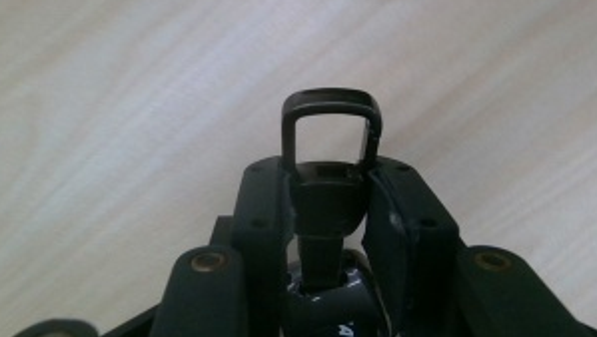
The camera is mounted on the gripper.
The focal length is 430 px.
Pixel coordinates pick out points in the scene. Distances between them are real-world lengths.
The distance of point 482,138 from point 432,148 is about 2 centimeters.
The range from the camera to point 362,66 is 18 centimeters.
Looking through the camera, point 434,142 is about 18 centimeters away.
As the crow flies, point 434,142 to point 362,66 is 4 centimeters.
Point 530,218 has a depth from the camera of 19 centimeters.
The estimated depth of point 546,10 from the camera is 18 centimeters.
